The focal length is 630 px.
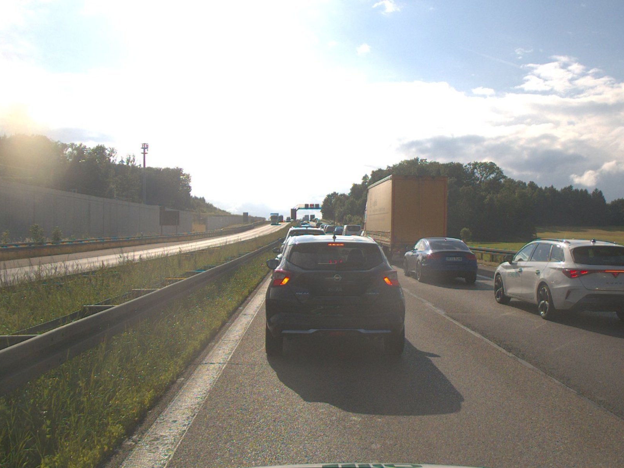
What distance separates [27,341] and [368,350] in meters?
4.32

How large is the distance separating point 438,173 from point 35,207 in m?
43.5

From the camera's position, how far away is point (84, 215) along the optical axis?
236ft

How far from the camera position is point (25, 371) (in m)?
4.45

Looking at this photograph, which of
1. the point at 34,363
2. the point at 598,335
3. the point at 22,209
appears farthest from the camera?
the point at 22,209

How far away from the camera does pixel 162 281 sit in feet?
34.8

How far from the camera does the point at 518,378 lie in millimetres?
6722

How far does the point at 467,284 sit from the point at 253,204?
1276 centimetres

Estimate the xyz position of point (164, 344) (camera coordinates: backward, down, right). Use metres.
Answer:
(-7.01, 1.16, -1.62)

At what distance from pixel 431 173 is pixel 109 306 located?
2286cm

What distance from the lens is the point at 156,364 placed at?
654 cm

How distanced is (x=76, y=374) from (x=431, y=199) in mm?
24303

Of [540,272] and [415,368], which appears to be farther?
[540,272]

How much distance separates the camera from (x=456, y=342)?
8.74m

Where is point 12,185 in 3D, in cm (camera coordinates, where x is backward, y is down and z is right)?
(-5438, -390, -2530)

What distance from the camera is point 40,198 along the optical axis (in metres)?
60.0

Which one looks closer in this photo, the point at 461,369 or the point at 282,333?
the point at 461,369

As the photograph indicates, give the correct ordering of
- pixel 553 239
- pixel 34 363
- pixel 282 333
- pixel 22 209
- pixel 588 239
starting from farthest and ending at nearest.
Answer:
pixel 22 209, pixel 553 239, pixel 588 239, pixel 282 333, pixel 34 363

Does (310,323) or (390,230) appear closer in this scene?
(310,323)

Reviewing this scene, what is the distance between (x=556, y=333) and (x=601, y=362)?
7.54 ft

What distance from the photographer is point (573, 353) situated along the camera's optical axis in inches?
313

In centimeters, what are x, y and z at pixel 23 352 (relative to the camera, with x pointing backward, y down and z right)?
(-430, 76, -193)

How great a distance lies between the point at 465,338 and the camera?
9096 millimetres
